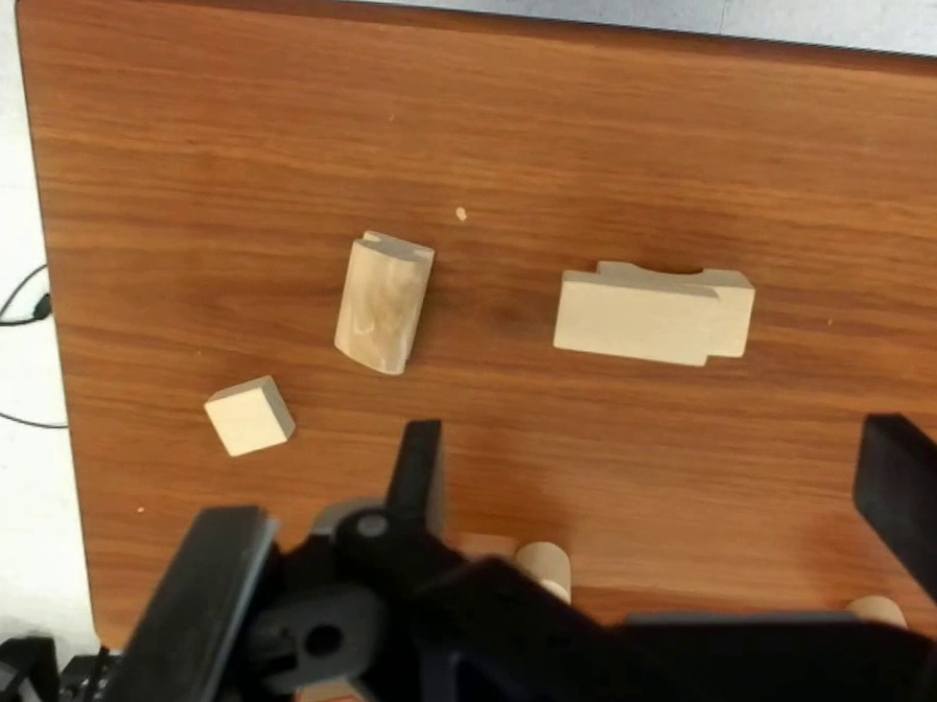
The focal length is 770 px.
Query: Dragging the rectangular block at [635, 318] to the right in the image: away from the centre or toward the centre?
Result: away from the centre
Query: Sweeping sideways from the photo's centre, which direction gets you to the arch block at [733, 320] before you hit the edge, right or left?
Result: right
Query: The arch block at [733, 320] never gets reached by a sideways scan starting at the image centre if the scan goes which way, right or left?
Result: left
